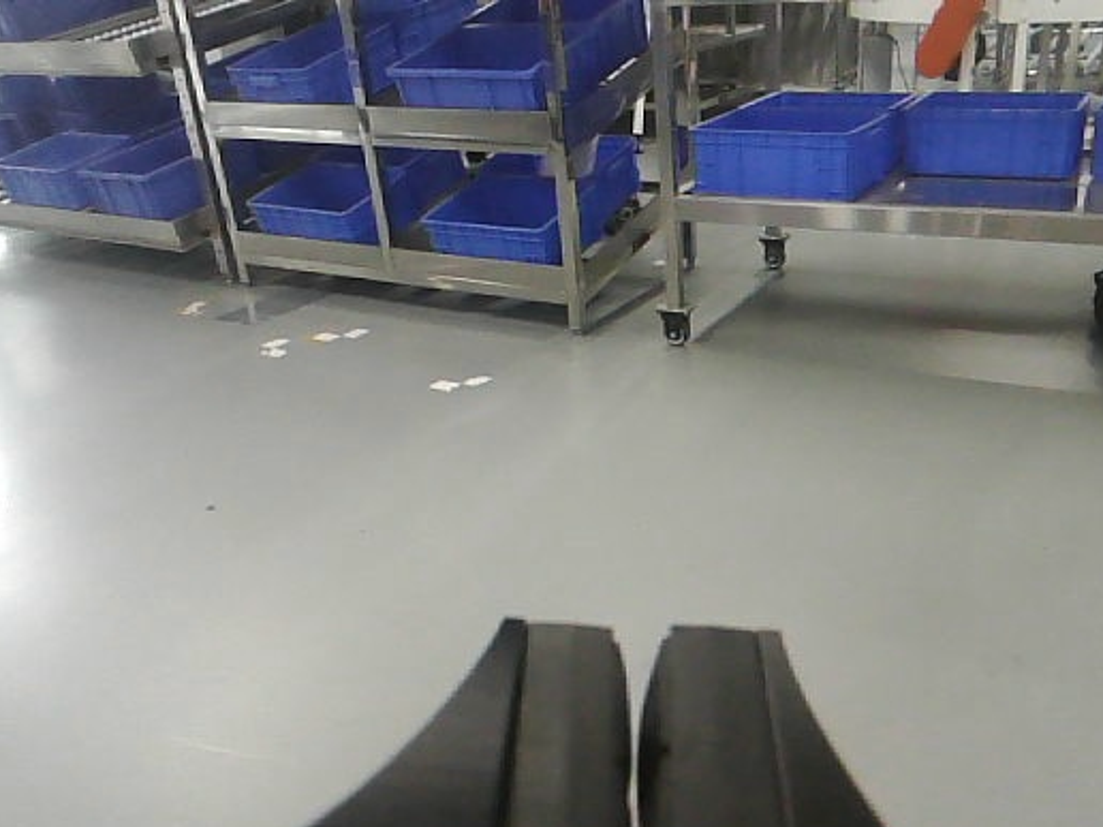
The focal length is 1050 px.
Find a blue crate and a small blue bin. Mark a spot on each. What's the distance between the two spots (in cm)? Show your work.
Blue crate: at (958, 133), depth ≈ 256.4 cm
Small blue bin: at (791, 144), depth ≈ 244.2 cm
Difference across the image ≈ 42.8 cm
Depth difference = 256.4 − 244.2 = 12.2 cm
Total distance = √(difference across the image² + depth difference²) = √(42.8² + 12.2²) = 44.5 cm
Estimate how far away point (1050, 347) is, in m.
2.537
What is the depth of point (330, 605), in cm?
173.8
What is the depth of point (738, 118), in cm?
273.8
